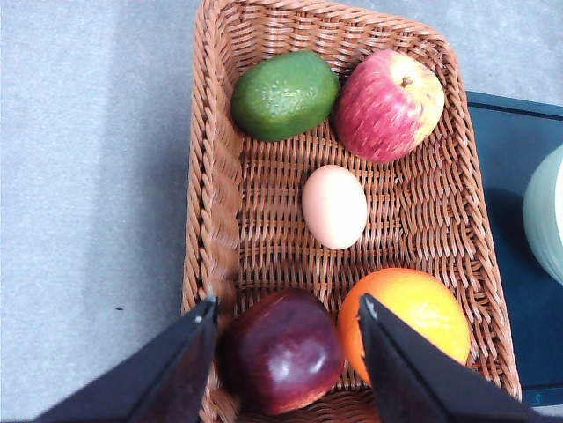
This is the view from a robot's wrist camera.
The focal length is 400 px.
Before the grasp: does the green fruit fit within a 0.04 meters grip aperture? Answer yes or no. No
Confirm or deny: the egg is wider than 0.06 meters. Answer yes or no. No
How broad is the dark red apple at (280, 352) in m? The real width of the dark red apple at (280, 352) is roughly 0.06 meters.
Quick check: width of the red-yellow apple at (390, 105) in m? Side to side, the width of the red-yellow apple at (390, 105) is about 0.07 meters.
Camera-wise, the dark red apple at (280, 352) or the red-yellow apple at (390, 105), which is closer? Comparing the dark red apple at (280, 352) and the red-yellow apple at (390, 105), the smaller distance from the camera belongs to the dark red apple.
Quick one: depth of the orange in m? The depth of the orange is 0.23 meters.
